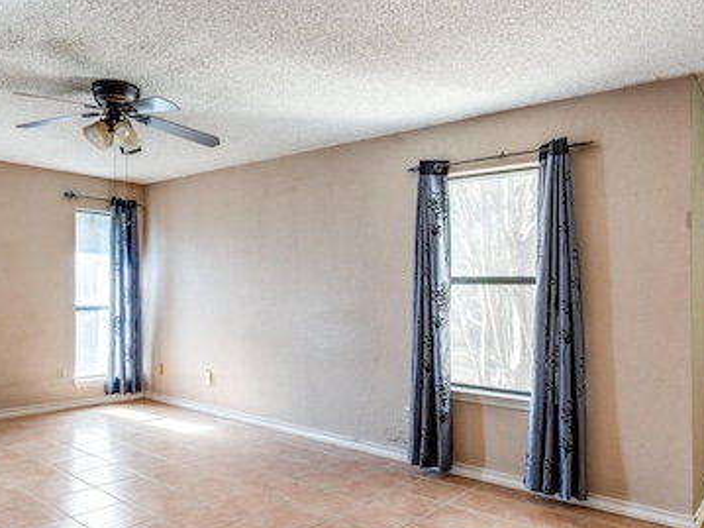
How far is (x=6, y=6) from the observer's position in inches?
98.3

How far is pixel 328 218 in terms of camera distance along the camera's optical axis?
16.6 ft

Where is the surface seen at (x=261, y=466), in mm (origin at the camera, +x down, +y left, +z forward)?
(1504, 678, 4206)

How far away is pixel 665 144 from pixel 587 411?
160 centimetres

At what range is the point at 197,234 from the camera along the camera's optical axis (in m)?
6.17

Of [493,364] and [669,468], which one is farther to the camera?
[493,364]

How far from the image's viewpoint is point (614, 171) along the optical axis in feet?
12.1

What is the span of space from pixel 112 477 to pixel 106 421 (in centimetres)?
180

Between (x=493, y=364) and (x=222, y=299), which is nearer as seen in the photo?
(x=493, y=364)

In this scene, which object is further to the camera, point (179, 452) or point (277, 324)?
point (277, 324)

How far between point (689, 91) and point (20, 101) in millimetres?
4040

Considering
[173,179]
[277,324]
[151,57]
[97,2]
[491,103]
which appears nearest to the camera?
[97,2]

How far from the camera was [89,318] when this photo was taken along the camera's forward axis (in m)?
6.27

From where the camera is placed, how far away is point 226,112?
4.13 m

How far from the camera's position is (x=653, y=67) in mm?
3414

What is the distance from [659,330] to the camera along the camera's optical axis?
3.51m

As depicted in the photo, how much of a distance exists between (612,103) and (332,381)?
2.86m

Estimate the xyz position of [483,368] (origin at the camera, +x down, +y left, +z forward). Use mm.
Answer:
(761, -928, 4305)

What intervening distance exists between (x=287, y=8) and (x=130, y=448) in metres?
3.55

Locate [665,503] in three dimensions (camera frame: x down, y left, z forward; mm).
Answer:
(1361, -1753, 3417)

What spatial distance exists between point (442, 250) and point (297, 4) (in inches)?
83.8

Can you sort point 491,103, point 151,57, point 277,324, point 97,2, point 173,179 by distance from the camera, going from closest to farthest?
point 97,2 < point 151,57 < point 491,103 < point 277,324 < point 173,179

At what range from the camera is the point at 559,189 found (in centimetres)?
375
